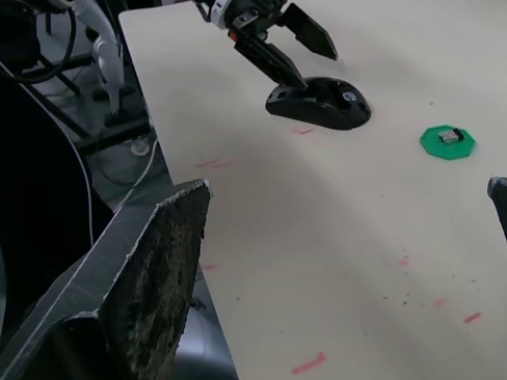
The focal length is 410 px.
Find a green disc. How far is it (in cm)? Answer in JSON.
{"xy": [441, 140], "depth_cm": 37.4}
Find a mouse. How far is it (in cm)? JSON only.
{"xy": [332, 104], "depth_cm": 40.0}
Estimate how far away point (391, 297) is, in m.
0.26
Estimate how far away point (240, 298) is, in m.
0.27
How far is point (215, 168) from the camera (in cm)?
37.0
